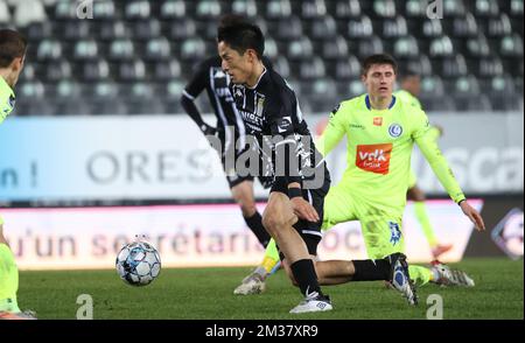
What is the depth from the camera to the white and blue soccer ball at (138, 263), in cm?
1408.6
